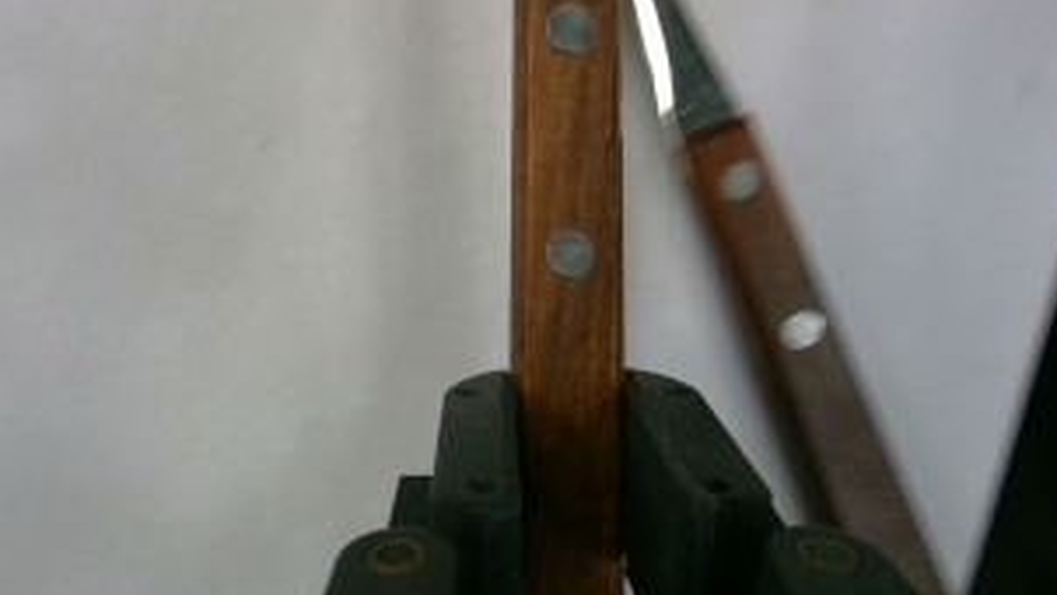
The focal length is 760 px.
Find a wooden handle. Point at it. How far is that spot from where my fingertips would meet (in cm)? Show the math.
Where the fingertips would meet: pixel (567, 432), depth ≈ 11.4 cm
Wooden handle: pixel (568, 145), depth ≈ 8.4 cm
Forward = object depth - fingertip depth = 8.4 - 11.4 = -3.0 cm
Right of the fingertips ≈ -0.2 cm
Down from the fingertips ≈ -3.4 cm
Distance = sqrt(forward^2 + right^2 + down^2) = sqrt((-3.0)^2 + (-0.2)^2 + (-3.4)^2) = 4.5 cm
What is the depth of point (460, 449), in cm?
7.8
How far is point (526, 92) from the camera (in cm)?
8.5
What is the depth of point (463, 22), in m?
0.134
